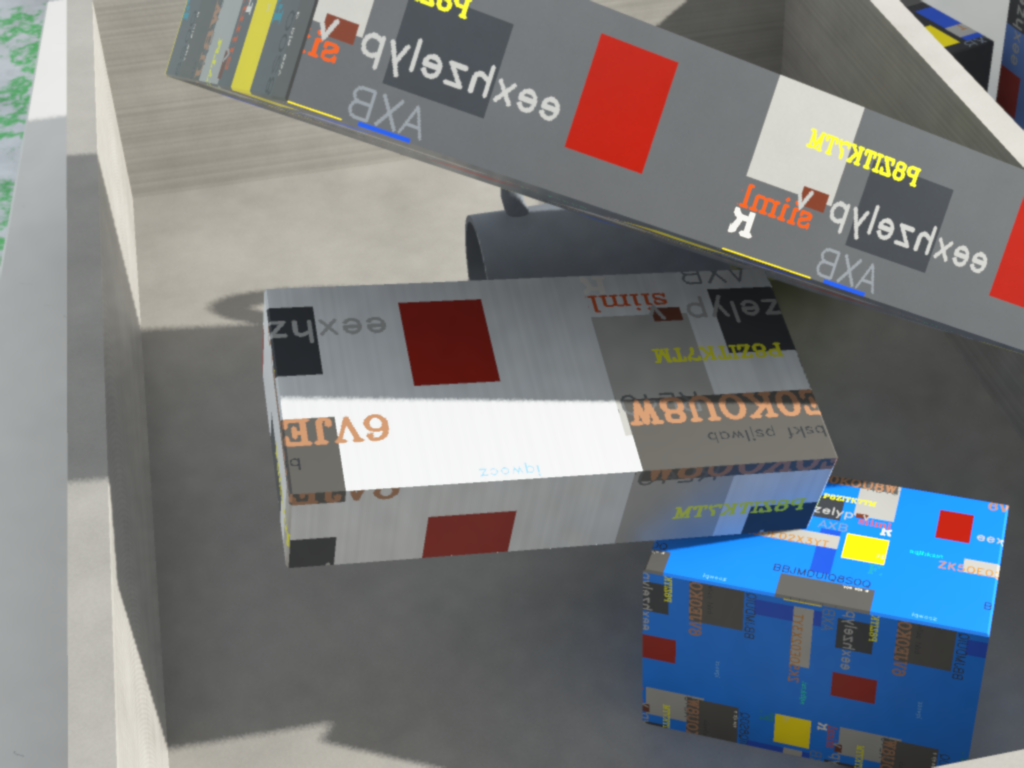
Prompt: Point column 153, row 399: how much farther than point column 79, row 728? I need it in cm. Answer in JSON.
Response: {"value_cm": 31.9}

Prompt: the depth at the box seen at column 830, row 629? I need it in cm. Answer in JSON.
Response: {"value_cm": 57.1}

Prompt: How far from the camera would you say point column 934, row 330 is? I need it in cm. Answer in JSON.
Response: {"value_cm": 81.7}

